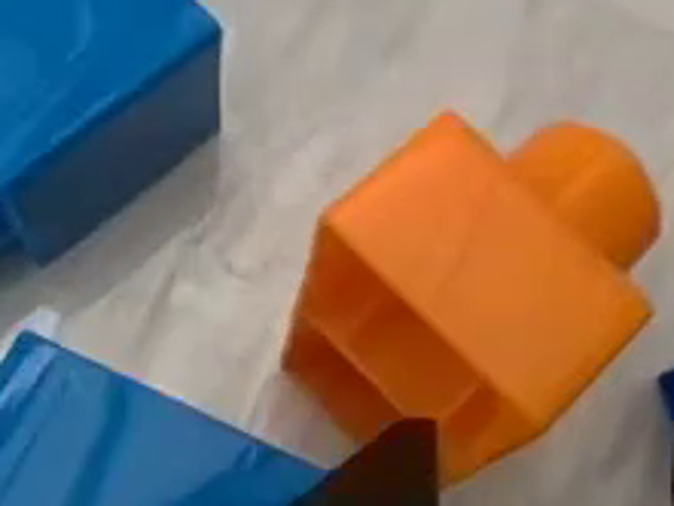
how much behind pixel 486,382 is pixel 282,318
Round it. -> 6 cm behind.
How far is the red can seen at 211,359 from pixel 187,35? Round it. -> I don't see the red can anywhere in the frame.
